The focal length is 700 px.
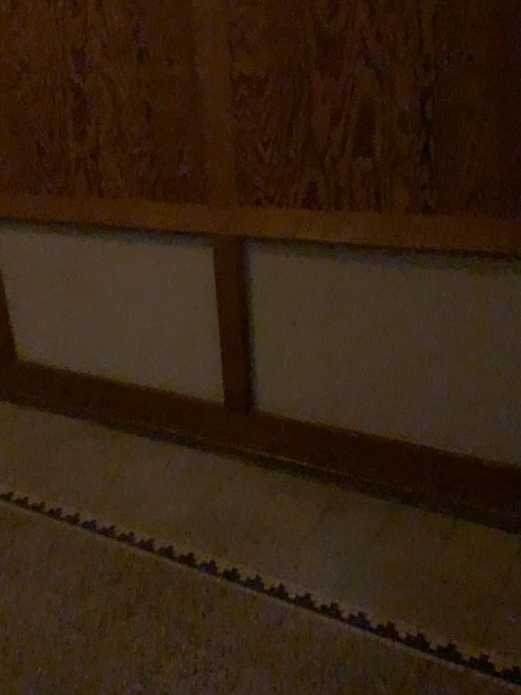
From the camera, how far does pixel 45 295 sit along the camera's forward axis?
9.95 feet

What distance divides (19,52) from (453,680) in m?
2.50

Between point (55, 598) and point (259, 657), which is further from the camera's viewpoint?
point (55, 598)

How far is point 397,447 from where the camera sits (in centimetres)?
239

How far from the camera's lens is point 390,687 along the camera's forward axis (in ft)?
5.52

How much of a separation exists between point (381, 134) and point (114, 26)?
1.00m

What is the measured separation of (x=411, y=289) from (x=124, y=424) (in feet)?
4.59

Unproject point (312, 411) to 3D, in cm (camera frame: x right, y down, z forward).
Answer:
(19, 23, 252)

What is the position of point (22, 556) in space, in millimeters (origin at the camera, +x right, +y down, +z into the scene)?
(-752, 660, 2196)

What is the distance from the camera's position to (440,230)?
6.68 ft

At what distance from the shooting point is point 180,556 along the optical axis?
217 centimetres

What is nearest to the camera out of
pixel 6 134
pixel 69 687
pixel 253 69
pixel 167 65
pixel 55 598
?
pixel 69 687

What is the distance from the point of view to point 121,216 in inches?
104

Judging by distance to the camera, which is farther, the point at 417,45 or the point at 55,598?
the point at 55,598

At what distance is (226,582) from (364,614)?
41 centimetres

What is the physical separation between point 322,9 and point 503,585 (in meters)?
1.70

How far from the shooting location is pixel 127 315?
282 cm

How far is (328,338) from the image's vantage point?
7.82 ft

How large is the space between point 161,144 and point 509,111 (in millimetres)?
1152

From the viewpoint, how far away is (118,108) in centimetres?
245

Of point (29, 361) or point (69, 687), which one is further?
point (29, 361)

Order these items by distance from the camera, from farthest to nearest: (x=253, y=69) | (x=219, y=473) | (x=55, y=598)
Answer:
(x=219, y=473) → (x=253, y=69) → (x=55, y=598)

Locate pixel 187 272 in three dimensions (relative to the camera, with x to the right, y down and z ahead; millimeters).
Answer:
(-272, -276, 2599)
